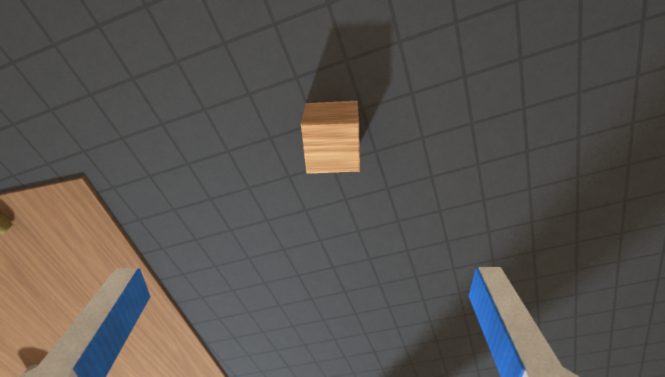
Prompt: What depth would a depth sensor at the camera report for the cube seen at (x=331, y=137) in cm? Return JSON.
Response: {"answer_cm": 20.4}

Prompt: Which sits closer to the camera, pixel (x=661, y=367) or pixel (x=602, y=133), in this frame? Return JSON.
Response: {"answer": "pixel (x=602, y=133)"}

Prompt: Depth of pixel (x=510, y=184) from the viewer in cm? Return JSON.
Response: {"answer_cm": 25.5}

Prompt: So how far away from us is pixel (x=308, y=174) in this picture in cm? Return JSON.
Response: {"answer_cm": 25.5}

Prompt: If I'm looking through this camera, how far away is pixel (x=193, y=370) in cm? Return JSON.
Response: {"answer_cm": 39.1}

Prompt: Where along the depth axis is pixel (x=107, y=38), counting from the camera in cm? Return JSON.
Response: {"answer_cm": 20.9}

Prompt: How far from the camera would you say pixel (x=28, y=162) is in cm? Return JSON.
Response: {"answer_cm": 25.6}

